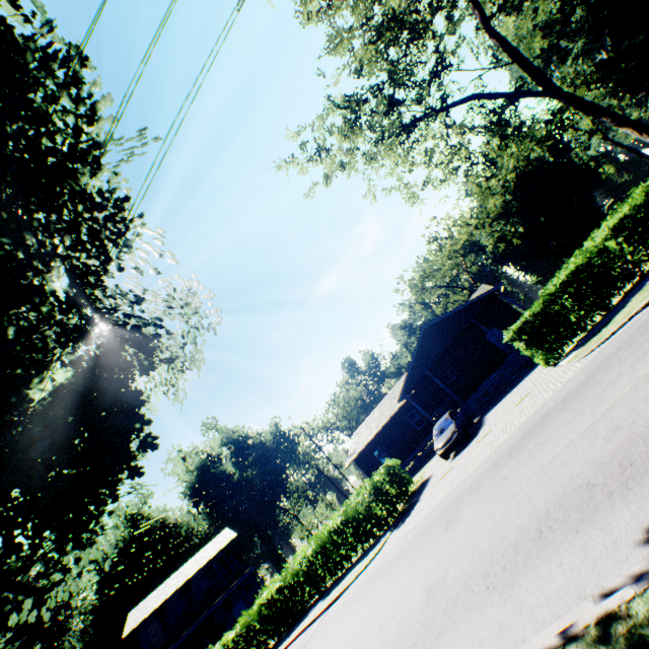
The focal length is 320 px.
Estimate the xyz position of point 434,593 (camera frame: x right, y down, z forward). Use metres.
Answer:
(2.23, 5.46, 6.59)

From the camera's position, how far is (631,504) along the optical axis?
13.1ft

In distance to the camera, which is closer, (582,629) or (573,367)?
(582,629)

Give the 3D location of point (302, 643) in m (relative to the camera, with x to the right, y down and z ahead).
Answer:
(-0.87, 12.72, 12.95)

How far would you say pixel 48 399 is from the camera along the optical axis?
30.8 feet

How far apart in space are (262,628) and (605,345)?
21.8 m

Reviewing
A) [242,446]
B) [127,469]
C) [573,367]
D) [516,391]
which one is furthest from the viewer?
[242,446]

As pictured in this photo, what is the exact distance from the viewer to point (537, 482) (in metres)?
6.58

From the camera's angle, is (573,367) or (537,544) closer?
(537,544)

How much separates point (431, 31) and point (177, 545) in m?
84.3

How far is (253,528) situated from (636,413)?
3050 inches

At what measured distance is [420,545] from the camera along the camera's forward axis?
9.91m

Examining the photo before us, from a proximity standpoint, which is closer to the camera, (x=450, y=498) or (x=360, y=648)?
(x=360, y=648)

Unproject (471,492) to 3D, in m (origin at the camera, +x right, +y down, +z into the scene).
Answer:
(4.42, 5.06, 9.78)

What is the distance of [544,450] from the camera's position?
7566 millimetres

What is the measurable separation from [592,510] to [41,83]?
11675 millimetres

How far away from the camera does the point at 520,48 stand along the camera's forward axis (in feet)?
161

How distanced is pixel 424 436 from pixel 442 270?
1747 inches

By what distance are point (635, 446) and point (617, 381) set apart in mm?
2996

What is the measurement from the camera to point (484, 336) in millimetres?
27062

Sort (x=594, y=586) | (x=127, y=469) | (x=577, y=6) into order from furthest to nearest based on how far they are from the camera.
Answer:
(x=577, y=6) → (x=127, y=469) → (x=594, y=586)

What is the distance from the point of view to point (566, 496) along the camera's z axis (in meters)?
5.33

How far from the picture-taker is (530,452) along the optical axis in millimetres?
8164
